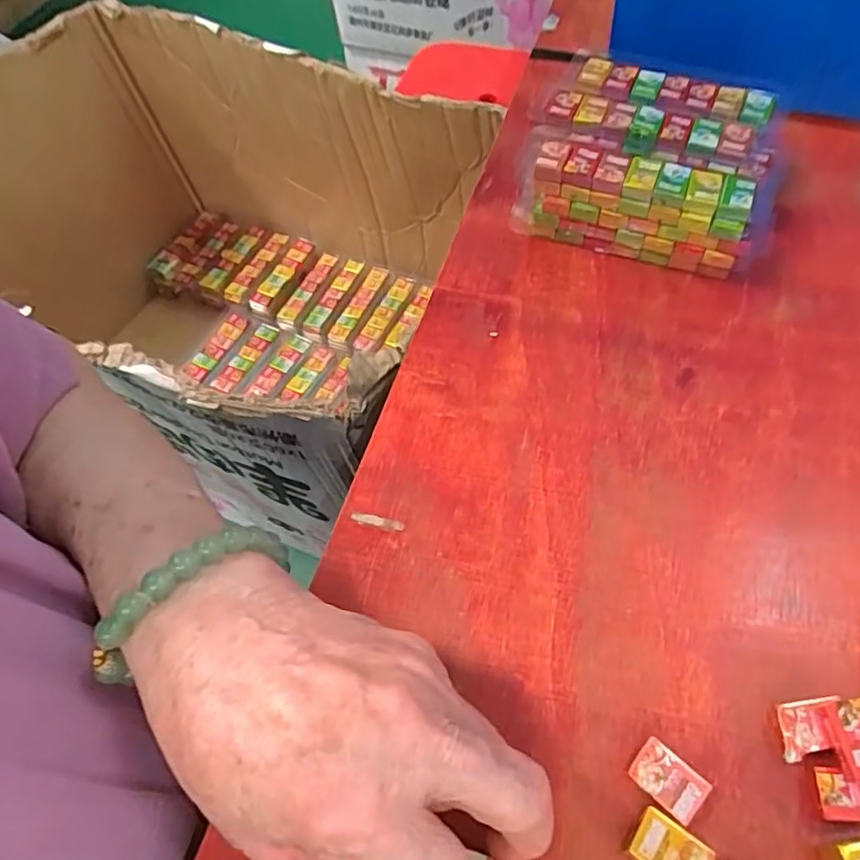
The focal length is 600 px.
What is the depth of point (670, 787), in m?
0.208
